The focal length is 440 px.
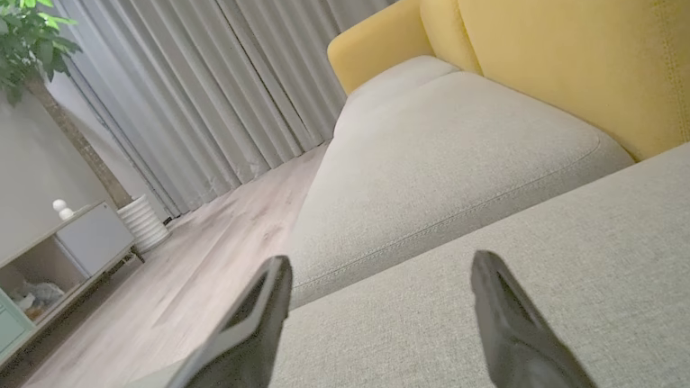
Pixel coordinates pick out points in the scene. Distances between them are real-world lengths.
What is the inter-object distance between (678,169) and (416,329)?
0.268m

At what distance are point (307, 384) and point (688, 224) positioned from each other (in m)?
0.299

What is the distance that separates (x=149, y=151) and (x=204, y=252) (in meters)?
1.825

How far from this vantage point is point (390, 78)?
7.126 ft

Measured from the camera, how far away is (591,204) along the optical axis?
0.377m

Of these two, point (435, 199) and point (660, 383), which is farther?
point (435, 199)

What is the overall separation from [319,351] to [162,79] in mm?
3804

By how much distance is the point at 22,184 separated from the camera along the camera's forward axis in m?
2.913

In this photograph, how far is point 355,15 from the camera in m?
3.488

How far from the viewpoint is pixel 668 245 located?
0.910 feet

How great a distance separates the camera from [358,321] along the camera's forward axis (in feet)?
1.267

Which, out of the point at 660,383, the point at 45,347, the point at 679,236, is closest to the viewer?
the point at 660,383

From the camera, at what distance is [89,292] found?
3.036m

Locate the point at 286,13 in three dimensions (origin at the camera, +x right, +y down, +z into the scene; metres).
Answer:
(-0.430, -1.357, 3.516)

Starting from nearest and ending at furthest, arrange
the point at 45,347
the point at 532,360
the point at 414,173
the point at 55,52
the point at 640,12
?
the point at 532,360
the point at 640,12
the point at 414,173
the point at 45,347
the point at 55,52

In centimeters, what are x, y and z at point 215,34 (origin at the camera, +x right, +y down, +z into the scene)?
(-98.5, -121.7, 360.5)

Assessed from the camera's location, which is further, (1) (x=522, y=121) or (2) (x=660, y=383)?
(1) (x=522, y=121)

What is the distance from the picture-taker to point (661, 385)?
7.78 inches

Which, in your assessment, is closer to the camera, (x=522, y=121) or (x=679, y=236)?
(x=679, y=236)

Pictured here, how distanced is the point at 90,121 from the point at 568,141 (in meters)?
3.990

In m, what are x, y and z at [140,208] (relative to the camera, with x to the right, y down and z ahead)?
(-1.468, 0.111, 3.304)

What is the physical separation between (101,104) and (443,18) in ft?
10.344

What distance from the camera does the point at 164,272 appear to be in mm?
2546
